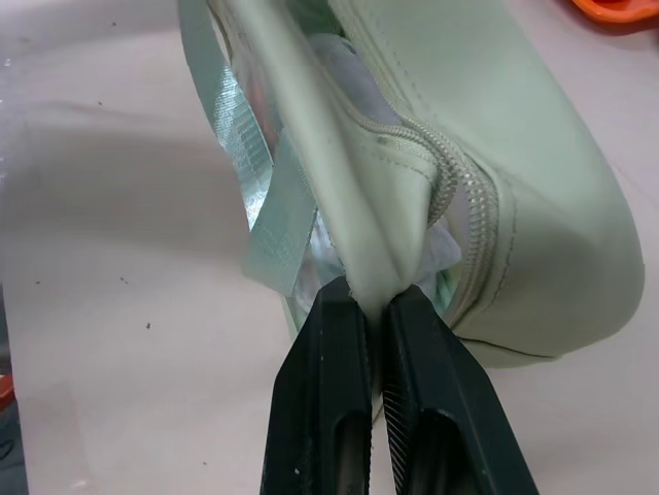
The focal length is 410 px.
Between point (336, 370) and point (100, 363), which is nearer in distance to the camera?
point (336, 370)

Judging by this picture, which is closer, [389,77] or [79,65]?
[389,77]

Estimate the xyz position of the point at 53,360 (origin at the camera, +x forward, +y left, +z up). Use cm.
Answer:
(21.1, 14.3, -6.0)

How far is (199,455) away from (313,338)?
161 mm

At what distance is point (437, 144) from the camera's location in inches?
3.44

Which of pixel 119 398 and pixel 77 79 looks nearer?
pixel 119 398

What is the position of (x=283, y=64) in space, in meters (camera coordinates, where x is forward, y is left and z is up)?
(0.080, 0.008, 0.036)

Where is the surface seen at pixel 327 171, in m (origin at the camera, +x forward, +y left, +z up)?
(0.077, -0.001, 0.014)

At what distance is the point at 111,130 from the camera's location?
0.910ft

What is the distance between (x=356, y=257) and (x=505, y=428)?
3.6cm

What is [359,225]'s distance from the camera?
0.07 metres

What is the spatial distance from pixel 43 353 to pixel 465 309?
8.68 inches

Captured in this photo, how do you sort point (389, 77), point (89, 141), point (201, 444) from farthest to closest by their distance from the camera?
point (89, 141) → point (201, 444) → point (389, 77)

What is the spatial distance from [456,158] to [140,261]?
20.4cm

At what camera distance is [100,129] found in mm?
278

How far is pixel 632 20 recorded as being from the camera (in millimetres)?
326

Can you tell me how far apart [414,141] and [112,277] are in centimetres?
20.5

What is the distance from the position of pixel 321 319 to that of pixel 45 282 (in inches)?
8.82

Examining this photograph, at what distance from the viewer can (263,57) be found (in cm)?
8.2

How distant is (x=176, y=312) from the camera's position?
0.22 m

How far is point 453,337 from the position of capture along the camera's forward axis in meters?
0.07

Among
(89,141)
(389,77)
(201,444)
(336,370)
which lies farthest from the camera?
(89,141)

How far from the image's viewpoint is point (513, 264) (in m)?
0.09
